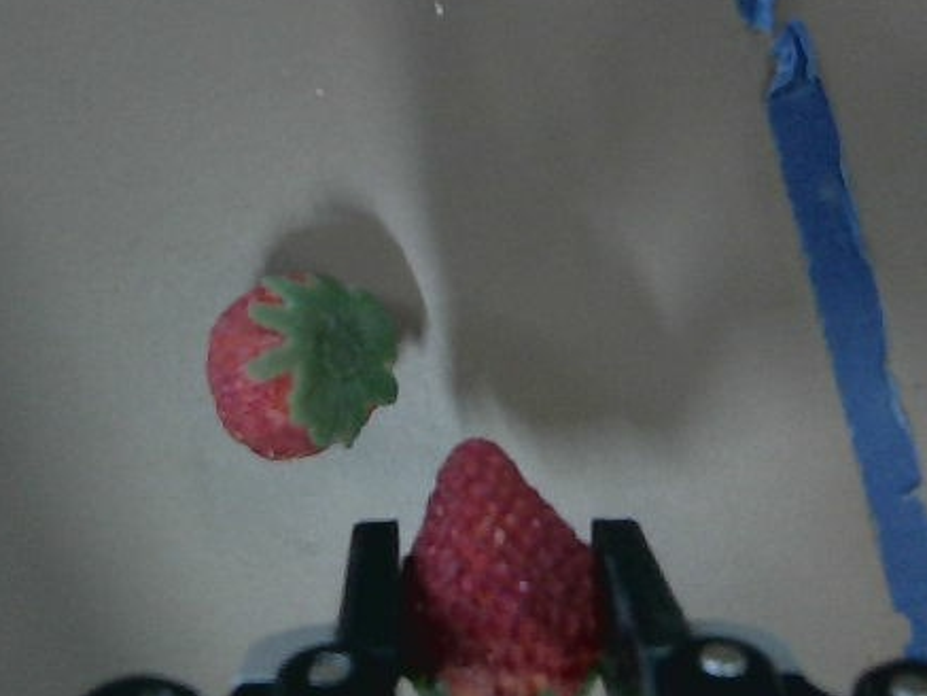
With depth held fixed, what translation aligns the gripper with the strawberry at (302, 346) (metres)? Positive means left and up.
[+0.031, +0.039]
